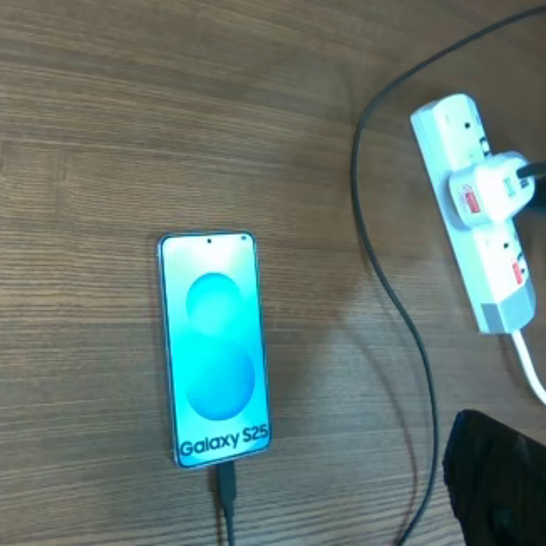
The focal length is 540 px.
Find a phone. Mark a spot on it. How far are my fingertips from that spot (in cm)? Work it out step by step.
Where the fingertips would meet: at (187, 436), depth ≈ 9.5 cm
Phone: at (210, 277), depth ≈ 35.4 cm
Ahead = object depth - fingertip depth = 35.4 - 9.5 = 25.9 cm
Right of the fingertips ≈ 1.2 cm
Down from the fingertips ≈ -1.3 cm
Straight-line distance = √(ahead² + right² + down²) = √(25.9² + 1.2² + (-1.3)²) = 26.0 cm
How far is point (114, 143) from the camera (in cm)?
34.1
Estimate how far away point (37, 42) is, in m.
0.325
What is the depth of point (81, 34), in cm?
33.8
